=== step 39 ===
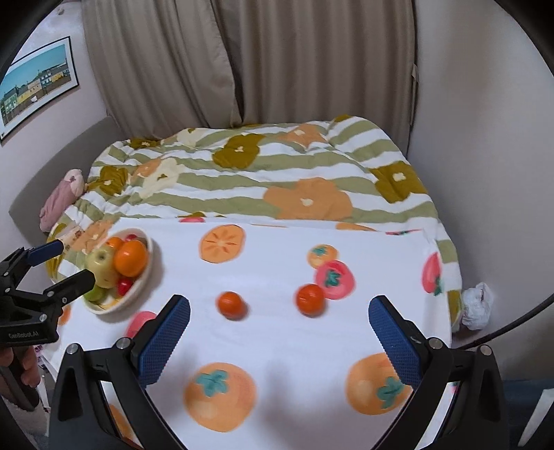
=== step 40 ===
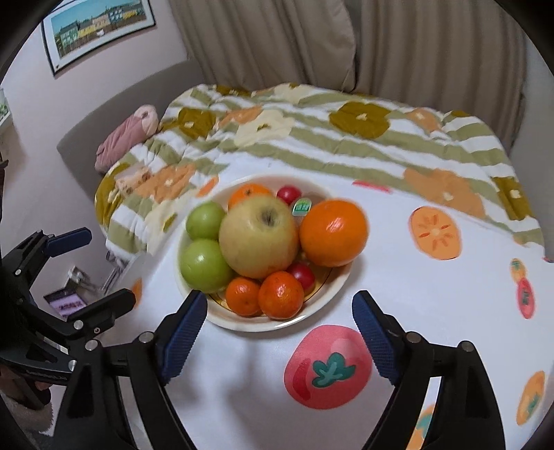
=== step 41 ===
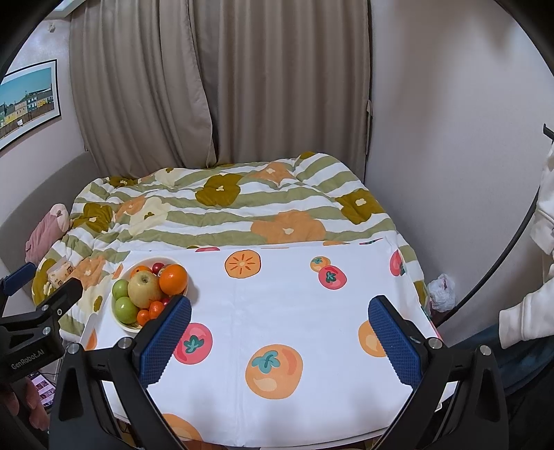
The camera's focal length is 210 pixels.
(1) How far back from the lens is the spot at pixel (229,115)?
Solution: 1138 millimeters
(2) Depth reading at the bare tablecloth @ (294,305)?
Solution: 381 millimeters
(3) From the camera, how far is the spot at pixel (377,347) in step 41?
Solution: 300 millimeters
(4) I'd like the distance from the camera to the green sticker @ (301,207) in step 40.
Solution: 214 millimeters
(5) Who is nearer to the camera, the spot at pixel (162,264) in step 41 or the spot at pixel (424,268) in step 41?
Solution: The spot at pixel (162,264) in step 41
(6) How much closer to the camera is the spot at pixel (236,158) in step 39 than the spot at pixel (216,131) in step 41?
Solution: 300 millimeters
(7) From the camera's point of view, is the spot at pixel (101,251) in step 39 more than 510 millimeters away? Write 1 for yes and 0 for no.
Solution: 0
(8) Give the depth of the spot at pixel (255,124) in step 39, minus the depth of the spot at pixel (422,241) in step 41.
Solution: 288 millimeters
